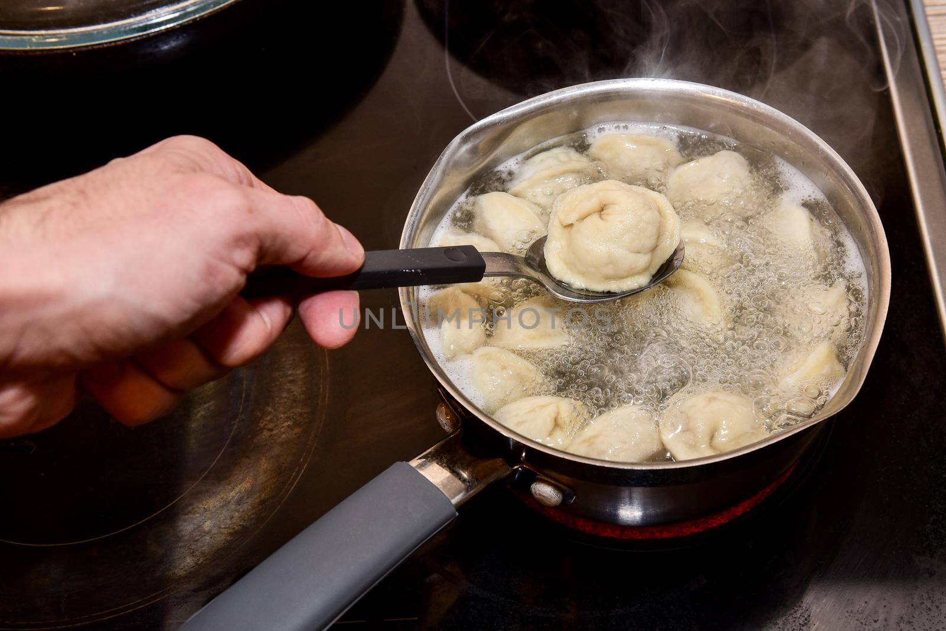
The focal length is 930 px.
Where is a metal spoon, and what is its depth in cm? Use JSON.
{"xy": [441, 271], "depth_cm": 26.9}
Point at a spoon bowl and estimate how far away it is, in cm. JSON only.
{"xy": [556, 286], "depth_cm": 31.2}
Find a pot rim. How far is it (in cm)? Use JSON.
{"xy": [655, 86], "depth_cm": 33.8}
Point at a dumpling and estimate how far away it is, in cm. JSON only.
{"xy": [610, 236], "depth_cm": 29.8}
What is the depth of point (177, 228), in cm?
24.1
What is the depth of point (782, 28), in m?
0.417
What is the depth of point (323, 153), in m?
0.396
